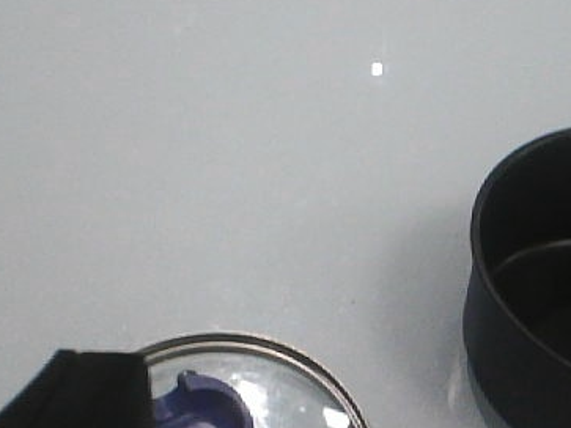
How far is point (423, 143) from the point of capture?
52.9 centimetres

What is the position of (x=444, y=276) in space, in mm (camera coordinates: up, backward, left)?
(-37, -448, -94)

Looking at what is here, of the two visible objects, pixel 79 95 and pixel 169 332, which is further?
pixel 79 95

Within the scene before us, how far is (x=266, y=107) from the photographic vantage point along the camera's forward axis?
56.5 cm

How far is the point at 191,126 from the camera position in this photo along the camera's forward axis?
553 millimetres

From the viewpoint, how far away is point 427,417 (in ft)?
1.269

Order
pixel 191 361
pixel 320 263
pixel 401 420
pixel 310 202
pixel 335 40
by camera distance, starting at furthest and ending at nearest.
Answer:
pixel 335 40
pixel 310 202
pixel 320 263
pixel 191 361
pixel 401 420

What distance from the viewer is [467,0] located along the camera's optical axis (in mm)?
652

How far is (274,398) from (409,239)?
0.439 feet

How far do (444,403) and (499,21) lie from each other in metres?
0.364

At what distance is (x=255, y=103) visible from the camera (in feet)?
1.865

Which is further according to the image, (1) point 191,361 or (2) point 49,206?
(2) point 49,206

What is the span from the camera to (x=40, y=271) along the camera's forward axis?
468 mm

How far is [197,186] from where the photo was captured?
511 mm

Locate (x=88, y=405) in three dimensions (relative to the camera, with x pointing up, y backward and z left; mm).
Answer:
(-23, -94, 23)

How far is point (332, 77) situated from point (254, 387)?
0.271m

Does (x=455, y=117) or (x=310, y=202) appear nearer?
(x=310, y=202)

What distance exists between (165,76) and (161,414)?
12.63 inches

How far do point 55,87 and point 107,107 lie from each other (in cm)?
4.7

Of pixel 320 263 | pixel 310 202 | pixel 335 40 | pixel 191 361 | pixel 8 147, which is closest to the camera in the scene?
pixel 191 361

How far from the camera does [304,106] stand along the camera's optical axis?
0.563m

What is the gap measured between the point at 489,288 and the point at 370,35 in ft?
1.133

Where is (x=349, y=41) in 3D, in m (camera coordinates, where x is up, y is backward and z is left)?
(0.137, -0.617, -0.052)
